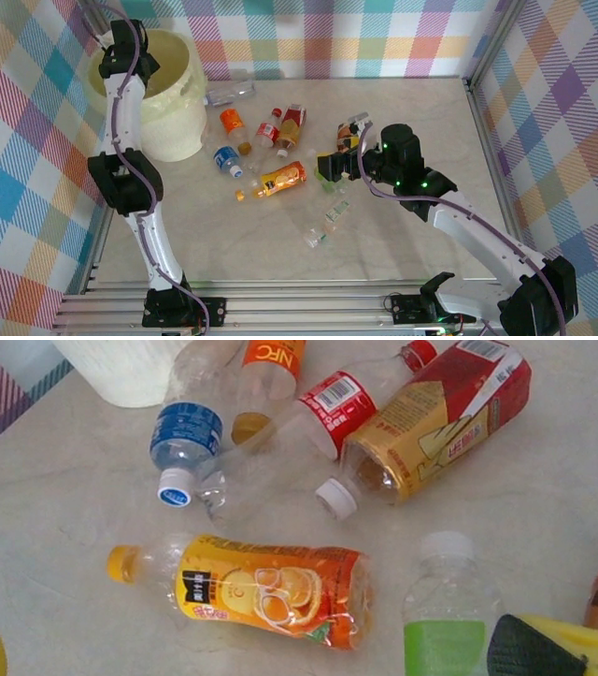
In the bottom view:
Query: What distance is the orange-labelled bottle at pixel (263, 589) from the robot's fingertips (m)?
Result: Roughly 0.230 m.
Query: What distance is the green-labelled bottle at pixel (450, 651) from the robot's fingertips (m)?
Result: Roughly 0.209 m.
